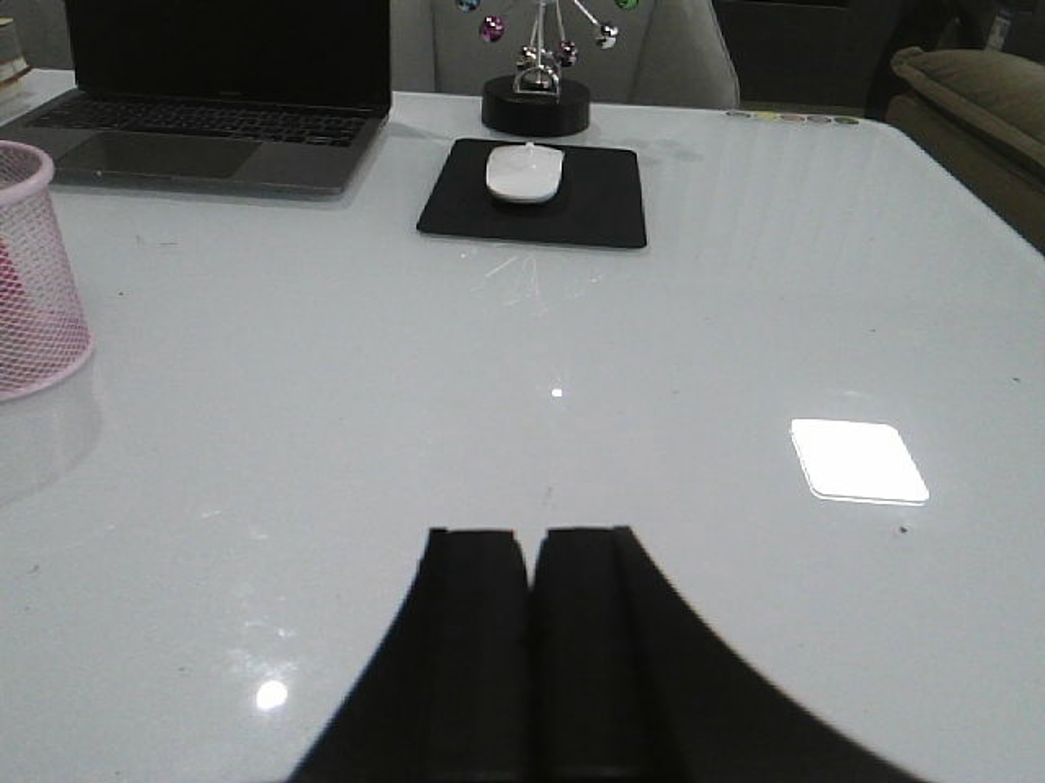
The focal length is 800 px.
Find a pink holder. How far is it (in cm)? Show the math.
Location: (44, 338)
Edges: (46, 155), (46, 385)
Size in the image = 385 - 155 = 230 px
True size ~ 10.9 cm
Depth = focal length * true size / size in the image = 800 * 10.9 / 230 = 37.9 cm
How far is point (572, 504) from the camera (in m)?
0.346
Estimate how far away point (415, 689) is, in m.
0.080
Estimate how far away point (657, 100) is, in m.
0.950
